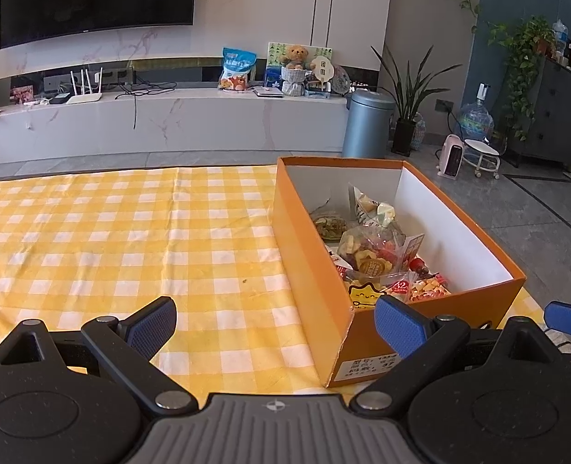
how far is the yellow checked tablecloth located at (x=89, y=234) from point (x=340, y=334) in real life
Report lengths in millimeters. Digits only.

388

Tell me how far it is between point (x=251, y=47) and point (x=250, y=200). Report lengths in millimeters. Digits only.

1493

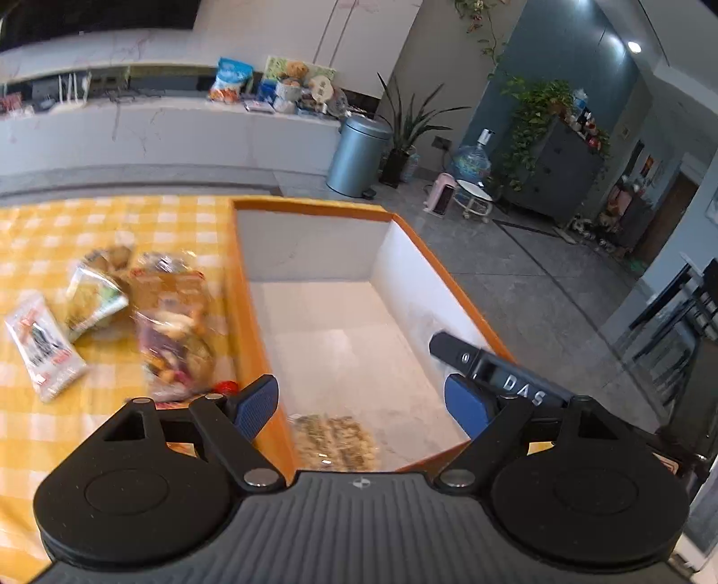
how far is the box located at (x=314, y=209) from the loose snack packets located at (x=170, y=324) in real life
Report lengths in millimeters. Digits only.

196

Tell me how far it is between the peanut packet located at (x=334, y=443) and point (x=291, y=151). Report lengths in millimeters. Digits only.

1592

